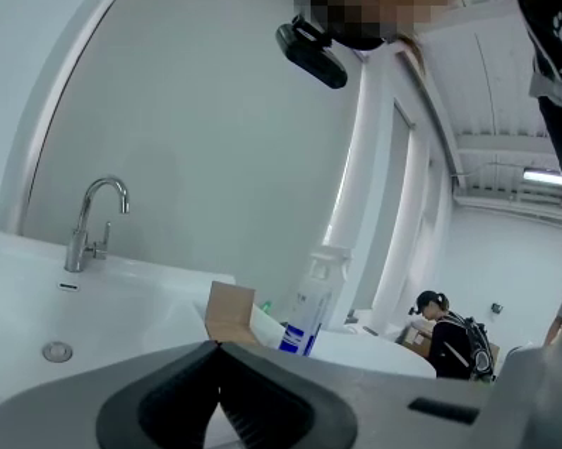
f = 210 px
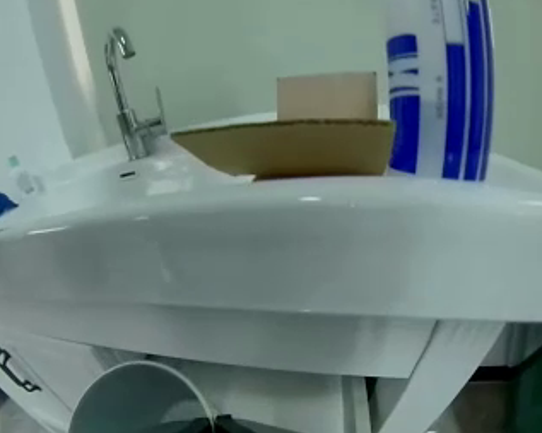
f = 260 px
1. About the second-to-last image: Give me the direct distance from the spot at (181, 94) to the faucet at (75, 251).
~0.693 meters
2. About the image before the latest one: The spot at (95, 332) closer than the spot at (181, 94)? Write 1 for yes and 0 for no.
1
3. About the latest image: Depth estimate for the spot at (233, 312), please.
0.156 meters or so.
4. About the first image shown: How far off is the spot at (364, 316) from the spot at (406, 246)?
My estimate is 0.784 meters.
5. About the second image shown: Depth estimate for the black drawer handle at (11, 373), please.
0.262 meters or so.
